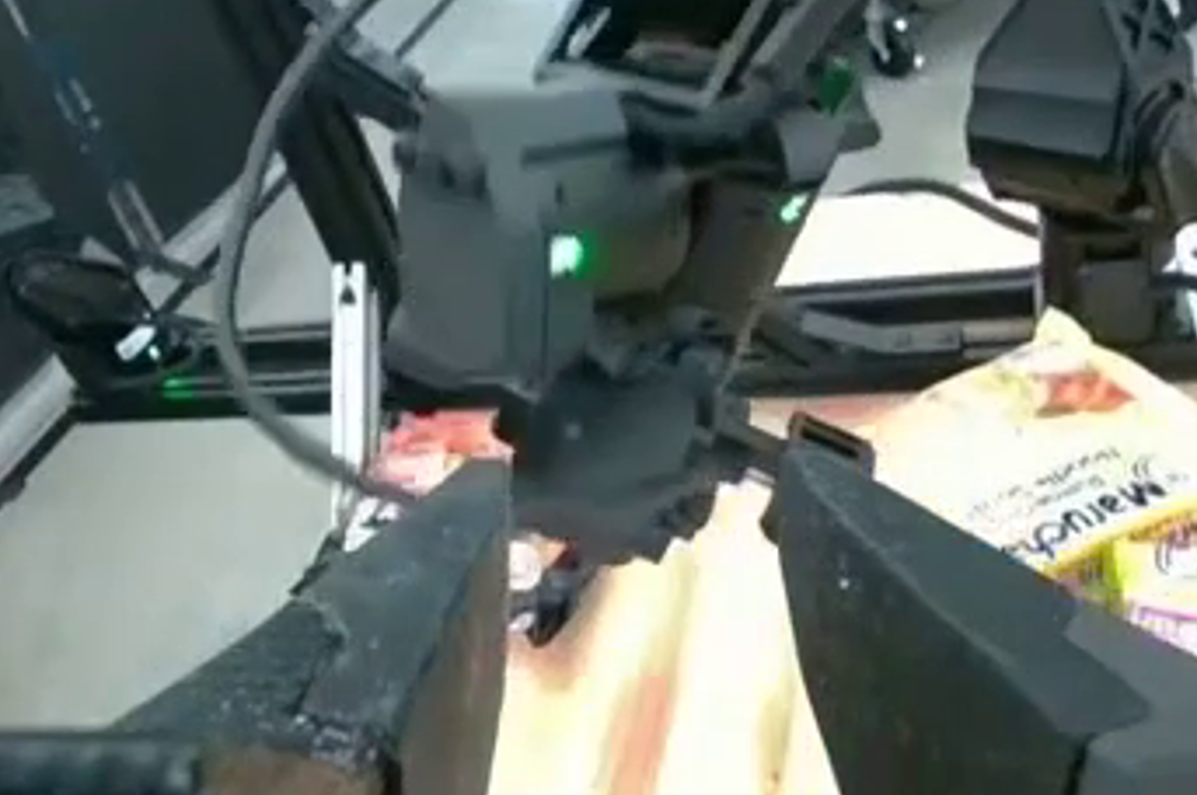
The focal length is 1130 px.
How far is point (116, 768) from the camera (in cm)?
3.4
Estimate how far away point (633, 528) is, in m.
0.338
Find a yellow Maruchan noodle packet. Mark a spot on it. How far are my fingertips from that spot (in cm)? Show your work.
Where the fingertips would meet: at (639, 499), depth ≈ 10.9 cm
Yellow Maruchan noodle packet: at (1052, 451), depth ≈ 45.2 cm
Ahead = object depth − fingertip depth = 45.2 − 10.9 = 34.3 cm
Right of the fingertips ≈ 20.0 cm
Down from the fingertips ≈ 4.0 cm
Distance = √(ahead² + right² + down²) = √(34.3² + 20.0² + 4.0²) = 39.9 cm
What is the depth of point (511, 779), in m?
0.442
